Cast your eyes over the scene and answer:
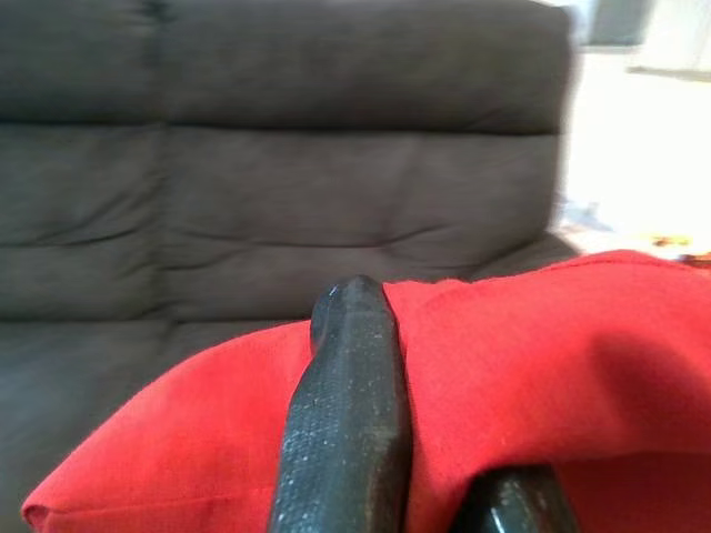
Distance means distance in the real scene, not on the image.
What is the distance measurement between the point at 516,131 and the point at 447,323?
0.759 metres

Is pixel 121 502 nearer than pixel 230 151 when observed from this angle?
Yes

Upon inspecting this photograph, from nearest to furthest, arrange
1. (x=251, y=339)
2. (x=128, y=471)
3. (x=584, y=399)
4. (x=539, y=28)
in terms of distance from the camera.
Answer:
1. (x=584, y=399)
2. (x=128, y=471)
3. (x=251, y=339)
4. (x=539, y=28)

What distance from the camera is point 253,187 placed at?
71.8 cm

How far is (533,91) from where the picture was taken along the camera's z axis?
28.14 inches

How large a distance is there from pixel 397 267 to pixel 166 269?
37.7 cm

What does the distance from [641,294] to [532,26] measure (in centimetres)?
76.1

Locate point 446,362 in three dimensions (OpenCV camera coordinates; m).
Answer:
(0.012, 0.013, 0.059)

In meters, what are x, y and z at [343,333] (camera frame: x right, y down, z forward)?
(-0.002, 0.010, 0.066)

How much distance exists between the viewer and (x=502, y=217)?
0.740 meters

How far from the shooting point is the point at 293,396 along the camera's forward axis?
61 mm

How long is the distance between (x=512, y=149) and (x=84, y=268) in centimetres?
71.6

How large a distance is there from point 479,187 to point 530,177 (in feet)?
0.302

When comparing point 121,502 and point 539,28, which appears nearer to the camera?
point 121,502

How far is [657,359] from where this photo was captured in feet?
0.186

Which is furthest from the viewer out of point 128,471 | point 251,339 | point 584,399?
point 251,339

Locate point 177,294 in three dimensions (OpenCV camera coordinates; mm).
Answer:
(-291, 51, 739)

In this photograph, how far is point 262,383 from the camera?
8.9cm

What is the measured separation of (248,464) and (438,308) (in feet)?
0.137

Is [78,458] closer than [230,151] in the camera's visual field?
Yes

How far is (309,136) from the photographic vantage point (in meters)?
0.718

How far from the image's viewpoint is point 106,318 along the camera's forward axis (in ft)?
2.373

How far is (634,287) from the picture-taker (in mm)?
65
